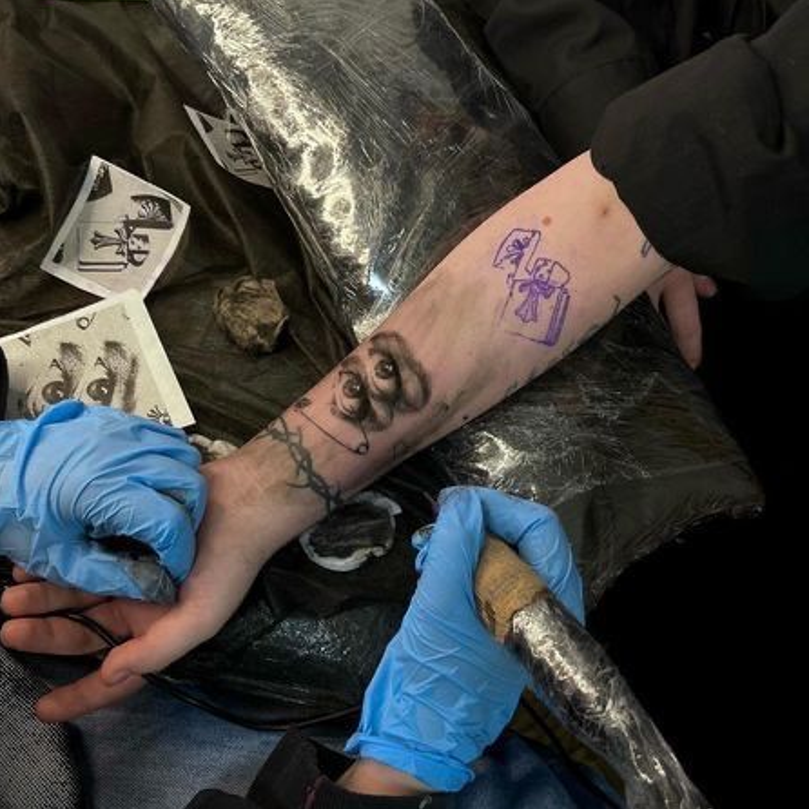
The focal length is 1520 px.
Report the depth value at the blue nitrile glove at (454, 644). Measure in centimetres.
about 72.5 centimetres
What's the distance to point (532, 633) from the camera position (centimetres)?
about 66.0 centimetres
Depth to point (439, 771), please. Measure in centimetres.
about 73.2 centimetres
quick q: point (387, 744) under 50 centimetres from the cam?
no
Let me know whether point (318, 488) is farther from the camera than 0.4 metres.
yes
